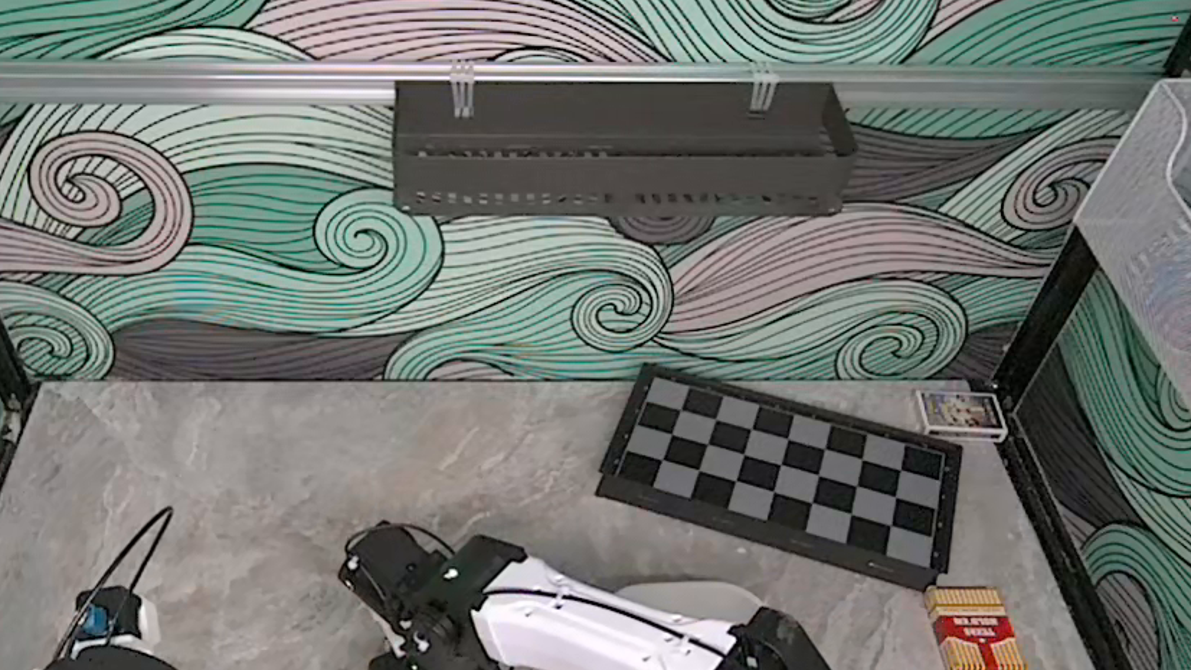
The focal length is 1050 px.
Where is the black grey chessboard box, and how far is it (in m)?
(722, 456), 1.120 m
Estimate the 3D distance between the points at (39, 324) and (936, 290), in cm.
103.0
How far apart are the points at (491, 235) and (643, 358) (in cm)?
24.3
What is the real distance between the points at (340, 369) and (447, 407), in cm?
13.9
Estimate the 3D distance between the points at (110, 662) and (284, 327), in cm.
77.6
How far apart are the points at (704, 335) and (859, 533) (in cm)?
30.6
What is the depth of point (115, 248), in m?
1.140
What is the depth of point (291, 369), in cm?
125.1
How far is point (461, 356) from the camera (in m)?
1.258
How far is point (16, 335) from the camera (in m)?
1.225
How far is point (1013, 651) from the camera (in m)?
0.988
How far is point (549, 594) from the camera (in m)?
0.687
